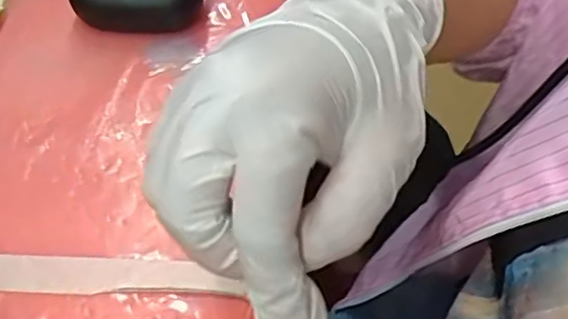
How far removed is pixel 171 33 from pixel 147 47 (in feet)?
0.060

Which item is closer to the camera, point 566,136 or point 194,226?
point 194,226

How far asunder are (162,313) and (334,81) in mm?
160

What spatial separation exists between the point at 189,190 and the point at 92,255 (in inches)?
5.70

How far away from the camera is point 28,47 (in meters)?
0.390

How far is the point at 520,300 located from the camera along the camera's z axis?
0.217 meters

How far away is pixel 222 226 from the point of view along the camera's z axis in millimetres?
196

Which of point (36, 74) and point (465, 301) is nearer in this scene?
point (465, 301)

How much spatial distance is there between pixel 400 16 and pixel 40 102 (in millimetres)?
236

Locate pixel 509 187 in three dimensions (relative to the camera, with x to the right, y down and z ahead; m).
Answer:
(0.088, 0.011, 0.250)

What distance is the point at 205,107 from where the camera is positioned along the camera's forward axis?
192mm

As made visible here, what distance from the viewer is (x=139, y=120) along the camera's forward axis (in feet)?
1.182

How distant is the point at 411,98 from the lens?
20.7cm

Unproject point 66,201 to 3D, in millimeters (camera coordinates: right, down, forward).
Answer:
(-114, 22, 325)

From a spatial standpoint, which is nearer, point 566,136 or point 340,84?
point 340,84

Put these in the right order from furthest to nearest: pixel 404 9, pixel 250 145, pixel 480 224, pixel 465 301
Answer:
pixel 465 301, pixel 480 224, pixel 404 9, pixel 250 145

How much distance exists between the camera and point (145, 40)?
0.399m

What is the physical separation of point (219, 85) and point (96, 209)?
16.0 centimetres

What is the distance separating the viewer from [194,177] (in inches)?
7.42

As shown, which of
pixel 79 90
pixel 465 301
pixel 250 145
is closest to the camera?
pixel 250 145

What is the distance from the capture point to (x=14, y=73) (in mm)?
374

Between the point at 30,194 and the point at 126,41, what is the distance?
125 mm

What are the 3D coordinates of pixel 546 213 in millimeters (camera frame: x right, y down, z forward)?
(94, 19, 230)
